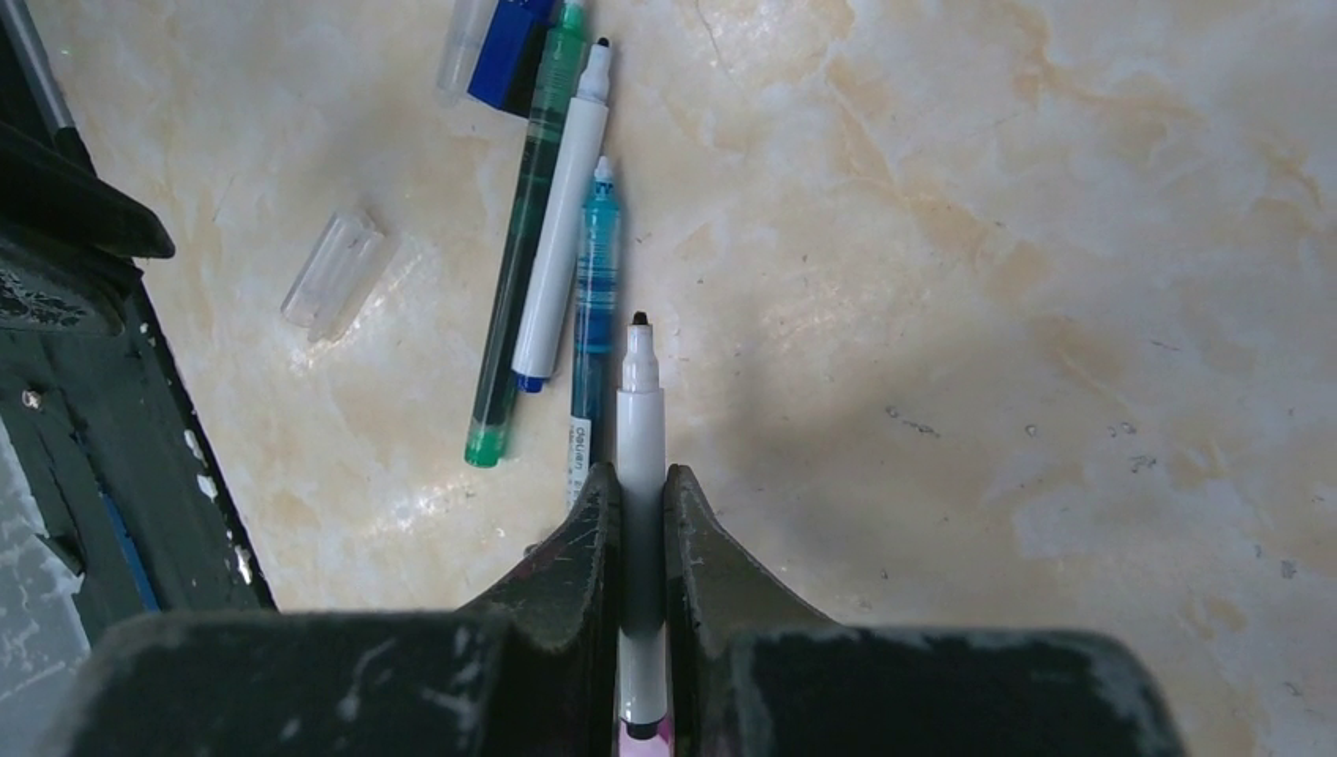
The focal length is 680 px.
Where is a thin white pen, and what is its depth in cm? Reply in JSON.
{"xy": [642, 464], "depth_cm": 12.6}
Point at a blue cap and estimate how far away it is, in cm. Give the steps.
Location: (503, 79)
Opposite edges: (482, 44), (540, 59)
Size in the image = sqrt((540 - 482)^2 + (59 - 44)^2) = 60 px
Physical size ≈ 1.4 cm
Distance = focal length * physical size / size in the image = 680 * 1.4 / 60 = 15.9 cm
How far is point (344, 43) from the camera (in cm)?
19.2
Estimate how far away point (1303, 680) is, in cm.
12.0
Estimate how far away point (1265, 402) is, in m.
0.117
